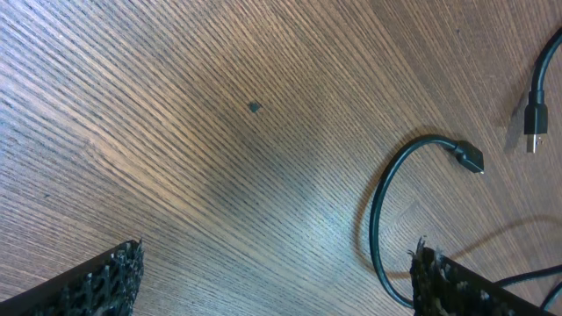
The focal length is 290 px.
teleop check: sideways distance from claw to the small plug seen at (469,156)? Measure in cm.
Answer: right 12
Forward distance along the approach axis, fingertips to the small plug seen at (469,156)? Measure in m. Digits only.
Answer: 0.10
